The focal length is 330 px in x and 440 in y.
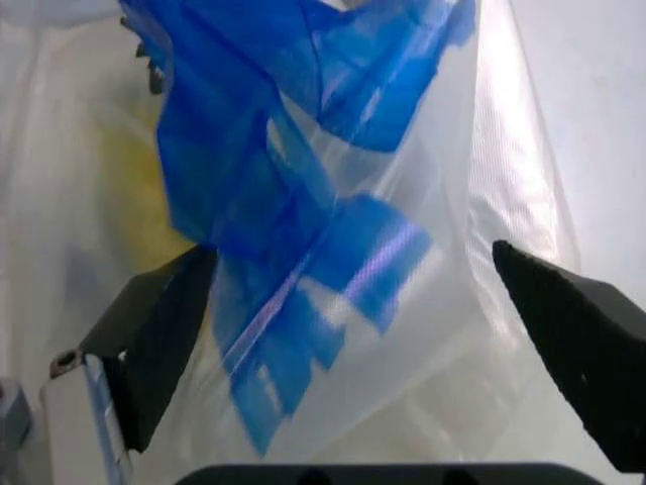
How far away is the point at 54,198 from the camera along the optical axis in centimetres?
19.3

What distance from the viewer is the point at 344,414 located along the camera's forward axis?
185 millimetres

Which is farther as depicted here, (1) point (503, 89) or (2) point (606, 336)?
(1) point (503, 89)

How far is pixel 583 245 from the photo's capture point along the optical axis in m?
0.172

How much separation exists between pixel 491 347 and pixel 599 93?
0.111 meters

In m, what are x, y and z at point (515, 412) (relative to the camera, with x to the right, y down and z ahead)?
(0.114, 0.073, 0.189)

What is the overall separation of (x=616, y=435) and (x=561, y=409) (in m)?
0.134

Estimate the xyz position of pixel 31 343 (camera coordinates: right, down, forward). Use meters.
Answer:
(-0.183, 0.047, 0.206)

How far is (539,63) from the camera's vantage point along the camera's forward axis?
0.561 feet

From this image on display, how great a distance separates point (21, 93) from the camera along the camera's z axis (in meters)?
0.187

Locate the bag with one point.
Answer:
(304, 182)

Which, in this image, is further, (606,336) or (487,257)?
(487,257)

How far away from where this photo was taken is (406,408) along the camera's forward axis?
18.2 cm

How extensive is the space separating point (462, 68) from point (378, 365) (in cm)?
12.5

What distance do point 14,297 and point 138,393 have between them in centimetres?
19.9

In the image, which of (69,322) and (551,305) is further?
(69,322)

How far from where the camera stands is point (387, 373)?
182 mm

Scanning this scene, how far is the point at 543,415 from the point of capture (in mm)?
185
